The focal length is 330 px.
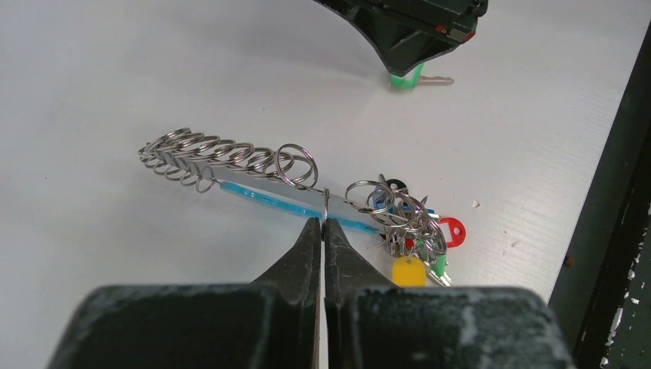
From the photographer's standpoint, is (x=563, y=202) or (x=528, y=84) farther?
(x=528, y=84)

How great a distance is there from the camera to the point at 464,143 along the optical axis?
0.263 meters

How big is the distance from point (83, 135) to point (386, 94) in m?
0.272

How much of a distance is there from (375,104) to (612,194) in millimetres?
197

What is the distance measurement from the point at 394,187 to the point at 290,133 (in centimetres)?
9.7

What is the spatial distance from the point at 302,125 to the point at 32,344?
270mm

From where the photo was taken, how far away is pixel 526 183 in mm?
252

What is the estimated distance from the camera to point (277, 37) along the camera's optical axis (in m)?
0.302

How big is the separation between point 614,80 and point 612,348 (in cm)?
20.4

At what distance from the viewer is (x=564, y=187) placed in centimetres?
24.9

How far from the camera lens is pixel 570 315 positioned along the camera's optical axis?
0.238 meters

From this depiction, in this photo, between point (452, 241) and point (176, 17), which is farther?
point (176, 17)

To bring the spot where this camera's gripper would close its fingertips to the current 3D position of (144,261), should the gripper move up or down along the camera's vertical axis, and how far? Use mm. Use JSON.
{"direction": "down", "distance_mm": 42}

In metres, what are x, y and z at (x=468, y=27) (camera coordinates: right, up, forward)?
(0.068, 0.078, 0.160)

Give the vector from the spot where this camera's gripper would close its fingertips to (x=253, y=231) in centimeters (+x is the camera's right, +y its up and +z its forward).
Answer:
(-5.7, -1.7, 11.2)

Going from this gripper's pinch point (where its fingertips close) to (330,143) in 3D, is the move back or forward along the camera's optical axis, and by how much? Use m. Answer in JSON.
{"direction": "forward", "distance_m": 0.123}

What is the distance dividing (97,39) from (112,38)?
0.015m

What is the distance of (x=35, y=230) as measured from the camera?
0.277m

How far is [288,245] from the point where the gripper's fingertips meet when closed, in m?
0.114

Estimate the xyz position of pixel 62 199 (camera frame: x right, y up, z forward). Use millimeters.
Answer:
(-228, -10, 282)

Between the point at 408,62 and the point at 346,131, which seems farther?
the point at 346,131

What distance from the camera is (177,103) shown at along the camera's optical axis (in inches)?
11.60

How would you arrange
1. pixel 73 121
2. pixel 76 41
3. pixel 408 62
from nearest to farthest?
pixel 408 62 < pixel 73 121 < pixel 76 41

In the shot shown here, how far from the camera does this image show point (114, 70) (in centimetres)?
30.9

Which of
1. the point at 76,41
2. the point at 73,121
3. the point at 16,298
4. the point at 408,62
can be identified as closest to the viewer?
the point at 408,62

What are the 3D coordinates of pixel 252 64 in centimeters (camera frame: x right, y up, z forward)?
(-6.8, 11.0, 29.7)

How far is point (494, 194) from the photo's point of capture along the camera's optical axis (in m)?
0.252
